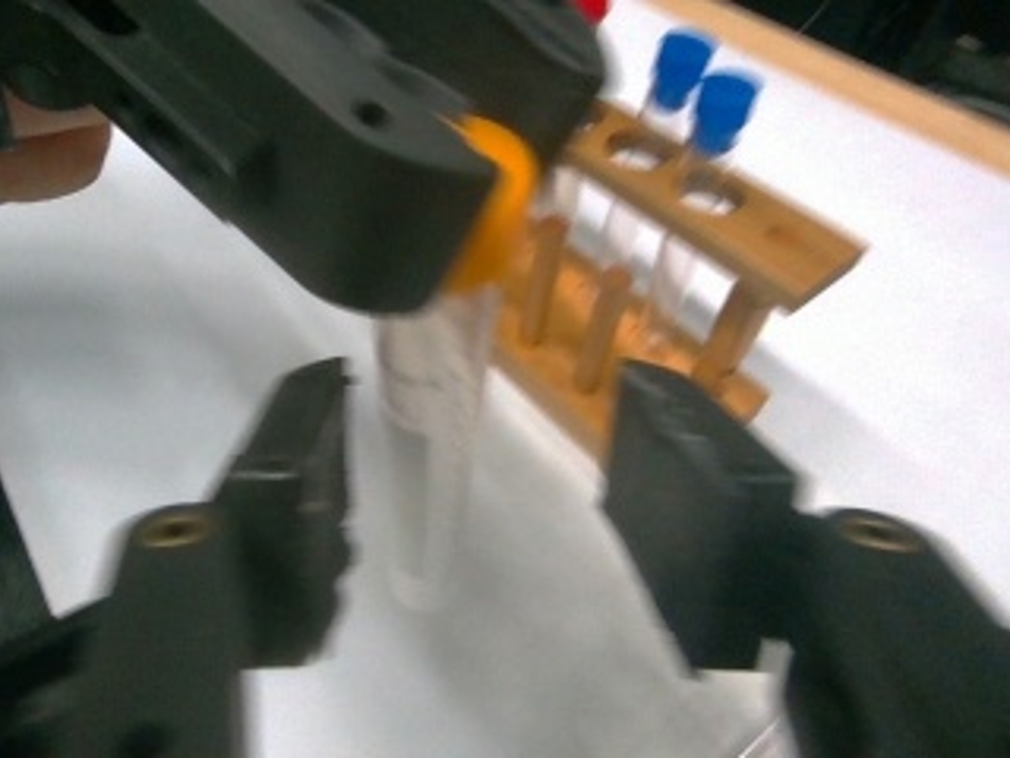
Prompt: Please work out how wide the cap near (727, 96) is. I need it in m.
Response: 0.014 m

